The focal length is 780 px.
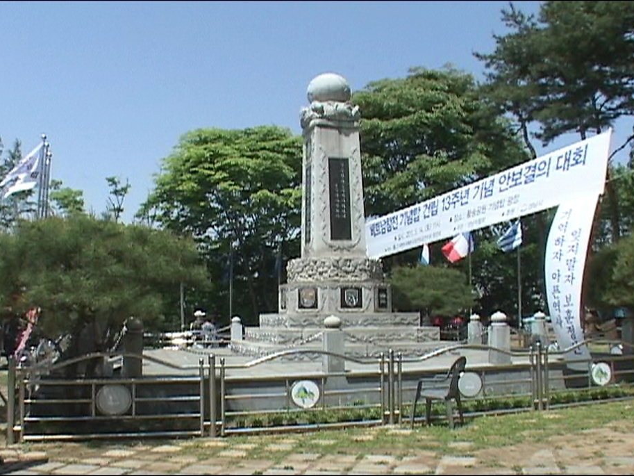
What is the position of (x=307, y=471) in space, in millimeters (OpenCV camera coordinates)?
(-89, 2147, 7180)

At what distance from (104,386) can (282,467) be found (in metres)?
2.86

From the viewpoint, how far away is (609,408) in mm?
11160

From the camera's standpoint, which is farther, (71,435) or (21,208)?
(21,208)

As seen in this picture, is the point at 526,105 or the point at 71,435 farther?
the point at 526,105

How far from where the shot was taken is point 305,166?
20518 millimetres

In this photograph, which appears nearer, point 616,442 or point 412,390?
point 616,442

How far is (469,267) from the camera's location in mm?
31319

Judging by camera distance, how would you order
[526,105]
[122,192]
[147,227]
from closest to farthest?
[147,227]
[526,105]
[122,192]

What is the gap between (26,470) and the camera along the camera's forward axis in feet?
24.4

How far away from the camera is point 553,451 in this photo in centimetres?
799

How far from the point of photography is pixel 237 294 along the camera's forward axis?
125 ft

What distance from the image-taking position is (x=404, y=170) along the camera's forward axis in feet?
108

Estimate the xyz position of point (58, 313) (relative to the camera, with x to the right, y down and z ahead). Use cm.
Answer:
(-304, 89, 921)

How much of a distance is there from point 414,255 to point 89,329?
25.0 m

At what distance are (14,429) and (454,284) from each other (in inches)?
707

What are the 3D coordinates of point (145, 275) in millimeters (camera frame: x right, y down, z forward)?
(-2093, 458, 9538)

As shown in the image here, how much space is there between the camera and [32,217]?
10.7 m

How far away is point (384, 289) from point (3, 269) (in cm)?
1106

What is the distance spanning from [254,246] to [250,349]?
18731 mm

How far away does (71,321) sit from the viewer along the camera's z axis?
30.6ft

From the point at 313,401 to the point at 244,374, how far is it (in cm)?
246

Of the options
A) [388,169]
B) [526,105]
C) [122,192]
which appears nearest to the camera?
[526,105]
